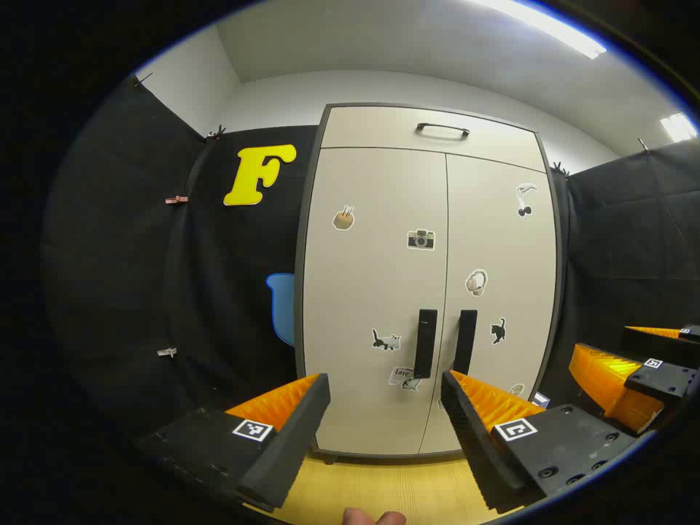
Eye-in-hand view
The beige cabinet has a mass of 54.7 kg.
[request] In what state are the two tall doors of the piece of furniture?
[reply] Shut
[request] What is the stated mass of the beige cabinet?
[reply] 54.7 kg
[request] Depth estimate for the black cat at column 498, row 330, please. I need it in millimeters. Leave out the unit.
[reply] 370
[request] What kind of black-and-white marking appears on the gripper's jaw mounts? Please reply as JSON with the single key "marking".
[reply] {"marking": "square fiducial tags"}
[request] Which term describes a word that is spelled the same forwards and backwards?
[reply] Palindrome
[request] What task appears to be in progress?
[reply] Approaching a cabinet, possibly to open it
